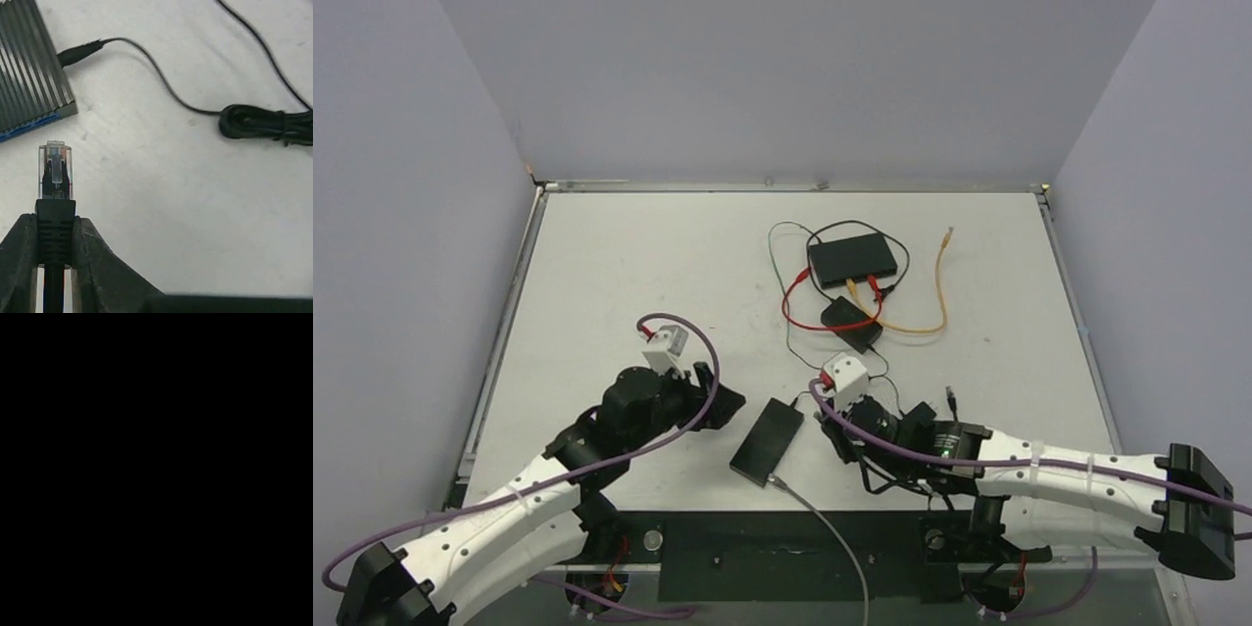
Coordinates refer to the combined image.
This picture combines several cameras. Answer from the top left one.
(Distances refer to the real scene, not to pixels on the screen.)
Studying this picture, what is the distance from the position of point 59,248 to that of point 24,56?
12.1 cm

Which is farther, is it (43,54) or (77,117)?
(77,117)

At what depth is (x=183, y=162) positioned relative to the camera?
250 mm

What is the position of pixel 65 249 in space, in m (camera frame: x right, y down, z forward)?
(-0.029, 0.029, 0.131)

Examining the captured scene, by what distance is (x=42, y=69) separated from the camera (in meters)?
0.21

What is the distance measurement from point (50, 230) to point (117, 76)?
0.14 metres

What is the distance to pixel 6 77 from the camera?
0.691ft

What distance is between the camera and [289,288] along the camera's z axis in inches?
9.94

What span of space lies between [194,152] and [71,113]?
7.3cm

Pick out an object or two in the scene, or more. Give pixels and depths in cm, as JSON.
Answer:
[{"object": "table", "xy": [239, 233], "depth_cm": 25.1}, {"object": "plug", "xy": [53, 169], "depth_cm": 14.2}, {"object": "thin power lead", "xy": [159, 70], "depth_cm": 25.3}]

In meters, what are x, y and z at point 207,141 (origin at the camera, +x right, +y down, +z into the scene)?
(0.027, -0.008, 0.253)

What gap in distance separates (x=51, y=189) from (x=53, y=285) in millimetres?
32

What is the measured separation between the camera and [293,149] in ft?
0.86

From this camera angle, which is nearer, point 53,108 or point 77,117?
point 53,108

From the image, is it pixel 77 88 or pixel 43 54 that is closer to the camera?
pixel 43 54

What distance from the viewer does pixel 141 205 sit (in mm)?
243

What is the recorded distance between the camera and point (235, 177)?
254 mm

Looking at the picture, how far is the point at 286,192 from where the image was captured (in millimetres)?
258
